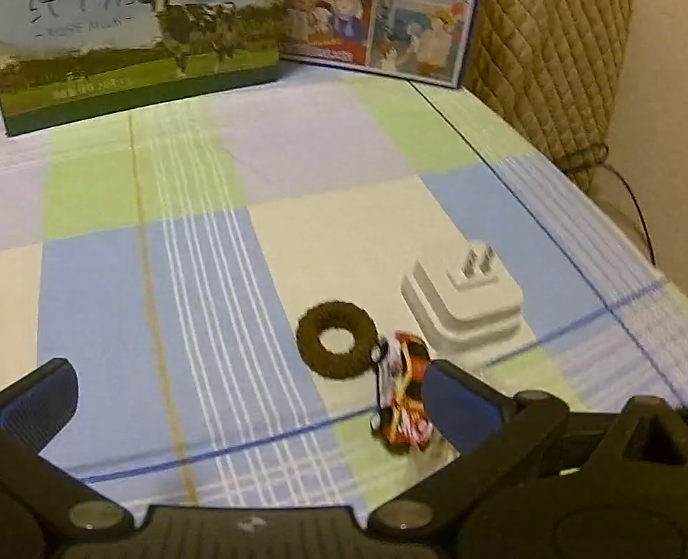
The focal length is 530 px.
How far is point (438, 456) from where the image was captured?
25.7cm

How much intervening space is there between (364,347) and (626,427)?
0.704 feet

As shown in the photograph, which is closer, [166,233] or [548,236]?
[166,233]

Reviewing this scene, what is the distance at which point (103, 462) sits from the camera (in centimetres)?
22.7

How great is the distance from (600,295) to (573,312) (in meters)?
0.04

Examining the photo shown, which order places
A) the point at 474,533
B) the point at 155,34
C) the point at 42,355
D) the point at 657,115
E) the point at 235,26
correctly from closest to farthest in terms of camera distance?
the point at 474,533 → the point at 42,355 → the point at 155,34 → the point at 235,26 → the point at 657,115

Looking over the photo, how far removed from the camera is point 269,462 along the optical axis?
0.24 m

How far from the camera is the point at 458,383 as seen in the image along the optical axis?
120mm

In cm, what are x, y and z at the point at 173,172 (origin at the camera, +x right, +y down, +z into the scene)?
(-13.1, -8.3, 38.7)

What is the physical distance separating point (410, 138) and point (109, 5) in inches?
11.39

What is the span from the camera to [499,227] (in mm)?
398

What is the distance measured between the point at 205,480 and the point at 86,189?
9.60 inches

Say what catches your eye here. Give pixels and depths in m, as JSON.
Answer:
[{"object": "quilted chair", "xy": [548, 21], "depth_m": 0.667}, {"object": "toy car", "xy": [399, 403], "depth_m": 0.255}]

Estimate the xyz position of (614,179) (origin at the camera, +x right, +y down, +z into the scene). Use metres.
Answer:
(0.526, -0.176, 0.907)

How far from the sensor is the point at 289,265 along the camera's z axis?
1.112 ft

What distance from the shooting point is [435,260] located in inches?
12.56

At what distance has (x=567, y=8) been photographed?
2.210ft

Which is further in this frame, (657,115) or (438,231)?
(657,115)
